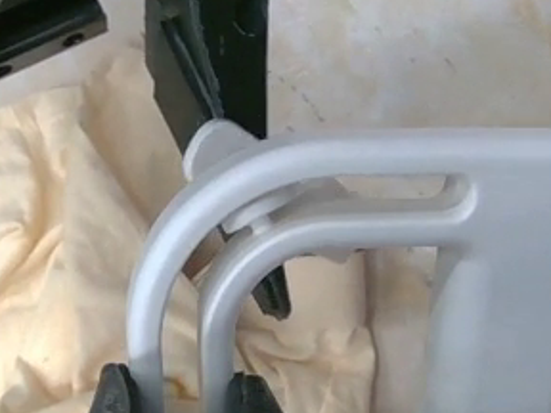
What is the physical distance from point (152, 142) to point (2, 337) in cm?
10.4

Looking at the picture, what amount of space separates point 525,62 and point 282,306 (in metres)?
0.154

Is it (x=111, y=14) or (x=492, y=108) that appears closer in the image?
(x=492, y=108)

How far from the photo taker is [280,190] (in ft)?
0.429

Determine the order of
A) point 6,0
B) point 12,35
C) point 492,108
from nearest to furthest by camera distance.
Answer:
point 6,0 → point 12,35 → point 492,108

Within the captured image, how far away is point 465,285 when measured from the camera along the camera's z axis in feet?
0.469

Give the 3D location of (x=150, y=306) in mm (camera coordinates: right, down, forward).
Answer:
(-20, 16, 131)

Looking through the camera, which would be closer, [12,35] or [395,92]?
[12,35]

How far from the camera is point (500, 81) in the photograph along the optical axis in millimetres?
306

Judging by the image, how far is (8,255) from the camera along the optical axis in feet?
1.063

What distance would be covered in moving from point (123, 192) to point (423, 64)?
0.120 metres

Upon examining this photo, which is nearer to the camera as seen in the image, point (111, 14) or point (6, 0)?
point (6, 0)

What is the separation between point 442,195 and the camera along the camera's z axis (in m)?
0.138

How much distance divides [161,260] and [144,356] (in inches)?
0.66

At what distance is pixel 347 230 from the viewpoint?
13.3 centimetres

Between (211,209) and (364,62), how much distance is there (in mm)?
204

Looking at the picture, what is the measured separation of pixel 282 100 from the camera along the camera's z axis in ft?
1.068

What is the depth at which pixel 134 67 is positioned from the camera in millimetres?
331

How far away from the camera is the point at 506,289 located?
14.3 cm

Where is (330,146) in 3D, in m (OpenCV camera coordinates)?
(0.008, -0.009, 0.128)

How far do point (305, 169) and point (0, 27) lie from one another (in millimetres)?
98

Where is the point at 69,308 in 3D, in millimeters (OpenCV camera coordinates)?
(-73, 36, 287)

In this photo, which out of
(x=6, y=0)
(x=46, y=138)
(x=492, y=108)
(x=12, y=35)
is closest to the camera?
(x=6, y=0)
